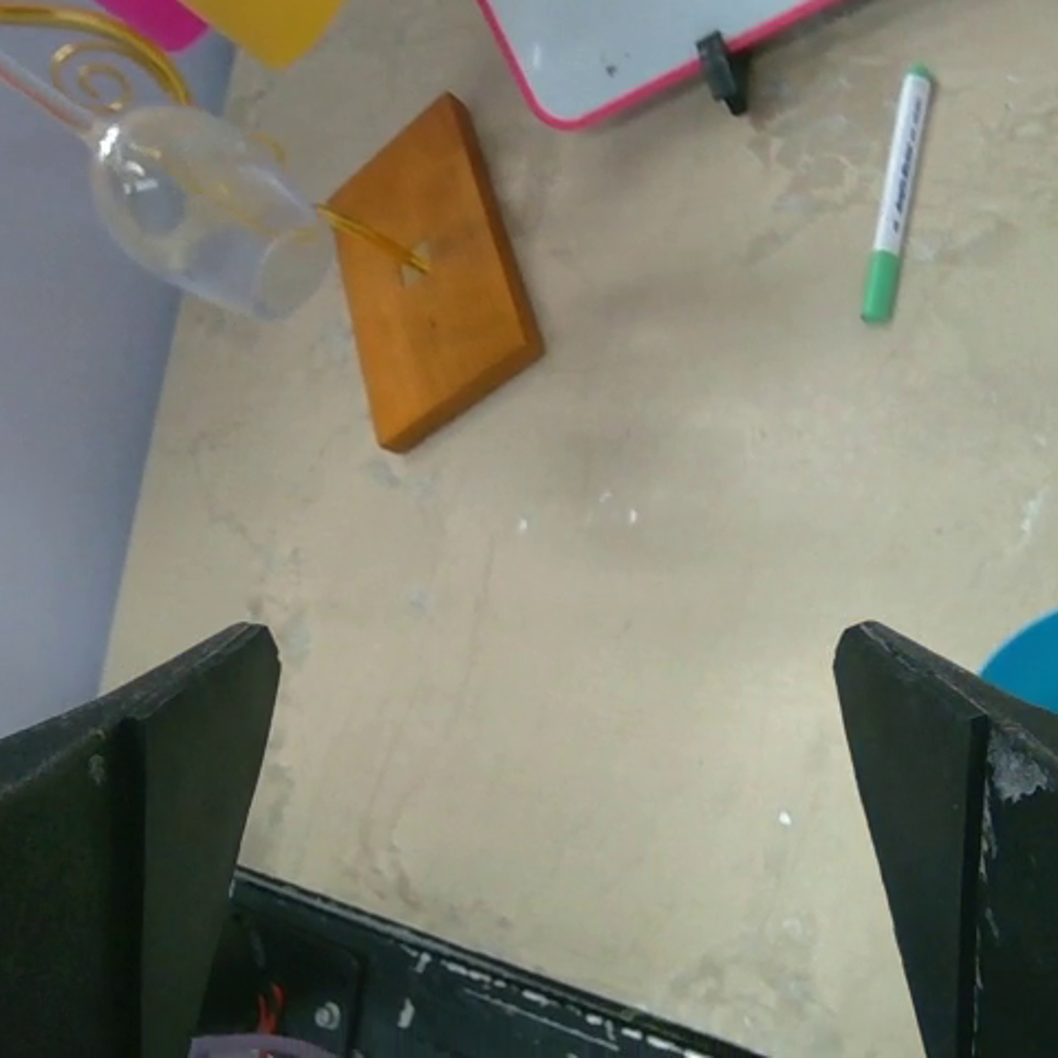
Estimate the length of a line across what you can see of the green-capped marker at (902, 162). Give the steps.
True size ≈ 12.5 cm
Edges: (874, 323), (920, 65)
Size in the image = √((920 - 874)² + (323 - 65)²) = 262 px
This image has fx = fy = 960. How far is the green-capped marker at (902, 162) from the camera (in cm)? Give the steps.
Distance from the camera = focal length × true size / size in the image = 960 × 12.5 / 262 = 45.8 cm
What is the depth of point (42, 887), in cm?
8.3
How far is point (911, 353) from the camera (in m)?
0.422
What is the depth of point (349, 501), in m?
0.623
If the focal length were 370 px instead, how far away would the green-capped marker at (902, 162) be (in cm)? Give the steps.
Distance from the camera = focal length × true size / size in the image = 370 × 12.5 / 262 = 17.7 cm
